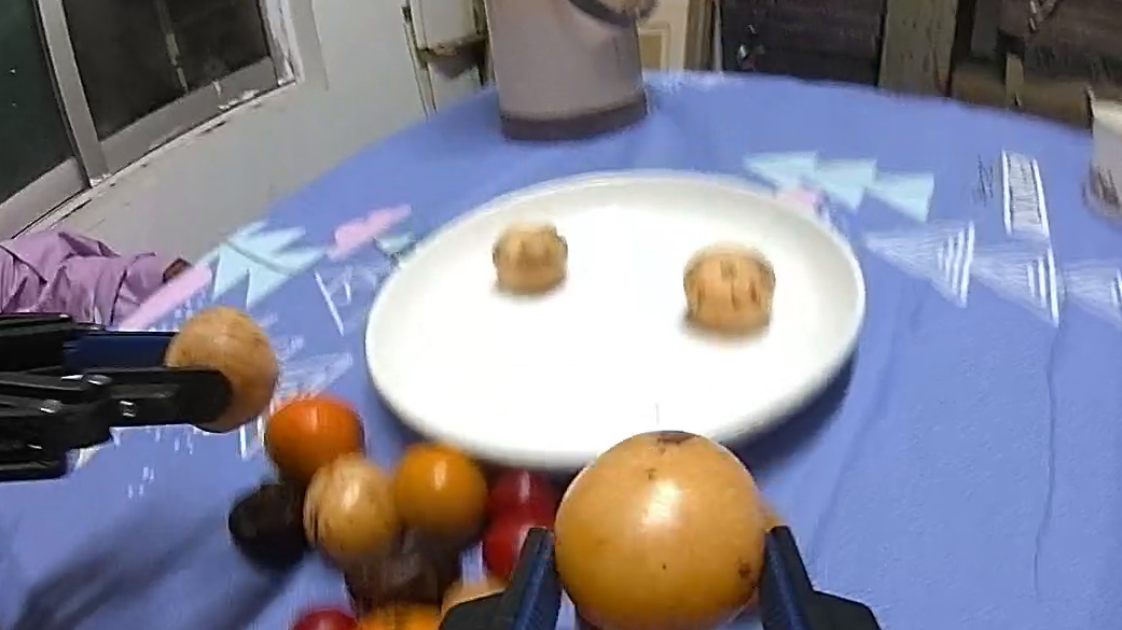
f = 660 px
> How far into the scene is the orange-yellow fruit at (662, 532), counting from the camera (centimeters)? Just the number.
10.6
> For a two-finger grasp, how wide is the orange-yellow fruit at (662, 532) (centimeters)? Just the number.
3.8
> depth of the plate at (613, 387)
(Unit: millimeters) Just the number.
313
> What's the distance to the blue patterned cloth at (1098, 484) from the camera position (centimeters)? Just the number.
24.7
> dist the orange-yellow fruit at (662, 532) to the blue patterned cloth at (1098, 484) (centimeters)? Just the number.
24.3
